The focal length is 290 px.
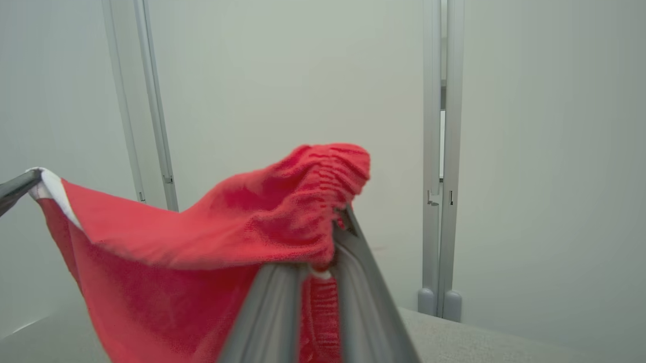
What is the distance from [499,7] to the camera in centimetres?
46.7

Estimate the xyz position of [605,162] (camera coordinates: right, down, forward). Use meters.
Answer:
(0.452, -0.031, 0.459)

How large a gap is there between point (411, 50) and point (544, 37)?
0.681 feet

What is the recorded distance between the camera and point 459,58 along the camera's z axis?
50.1 centimetres

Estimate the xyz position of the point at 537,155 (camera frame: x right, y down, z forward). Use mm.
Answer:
(367, -45, 494)

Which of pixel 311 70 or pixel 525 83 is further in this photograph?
pixel 311 70

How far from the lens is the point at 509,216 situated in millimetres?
536

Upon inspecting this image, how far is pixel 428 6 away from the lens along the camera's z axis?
498 mm

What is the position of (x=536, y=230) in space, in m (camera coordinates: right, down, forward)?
(0.384, 0.088, 0.525)

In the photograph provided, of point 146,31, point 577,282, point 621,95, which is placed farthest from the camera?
point 146,31

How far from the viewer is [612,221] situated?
0.47 m

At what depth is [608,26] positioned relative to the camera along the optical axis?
0.42 m

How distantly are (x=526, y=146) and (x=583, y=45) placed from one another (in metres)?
0.17

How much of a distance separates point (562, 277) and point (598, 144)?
0.801 feet

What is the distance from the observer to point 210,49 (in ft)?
2.31

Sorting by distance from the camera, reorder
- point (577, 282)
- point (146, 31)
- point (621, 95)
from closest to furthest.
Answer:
point (621, 95) < point (577, 282) < point (146, 31)

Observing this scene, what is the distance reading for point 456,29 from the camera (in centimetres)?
49.2

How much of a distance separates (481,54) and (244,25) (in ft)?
1.65

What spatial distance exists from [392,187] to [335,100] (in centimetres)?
22.5

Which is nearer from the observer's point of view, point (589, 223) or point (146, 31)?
point (589, 223)

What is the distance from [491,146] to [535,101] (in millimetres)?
98

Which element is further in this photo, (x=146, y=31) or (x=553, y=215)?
(x=146, y=31)

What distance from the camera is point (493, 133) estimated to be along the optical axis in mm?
512
